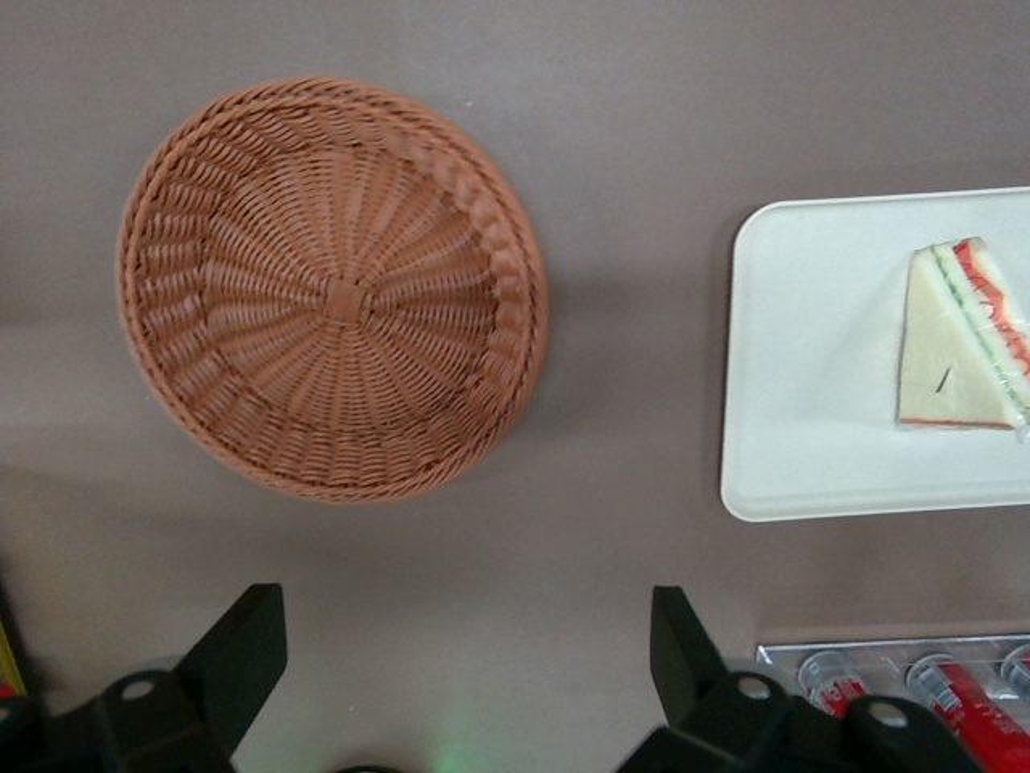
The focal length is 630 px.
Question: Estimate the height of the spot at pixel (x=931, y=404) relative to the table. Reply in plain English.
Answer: It's 3.4 centimetres up.

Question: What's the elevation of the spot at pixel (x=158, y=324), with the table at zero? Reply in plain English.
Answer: Its height is 4.2 centimetres.

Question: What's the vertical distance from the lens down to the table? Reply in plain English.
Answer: It's 47.6 centimetres up.

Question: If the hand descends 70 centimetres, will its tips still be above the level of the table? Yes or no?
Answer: no

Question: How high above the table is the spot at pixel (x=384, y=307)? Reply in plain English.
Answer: It's 1.6 centimetres up.

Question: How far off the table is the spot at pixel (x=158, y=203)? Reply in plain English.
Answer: It's 4.6 centimetres up.

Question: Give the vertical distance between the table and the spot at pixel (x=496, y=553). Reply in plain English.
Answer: Its height is 0.0 centimetres.

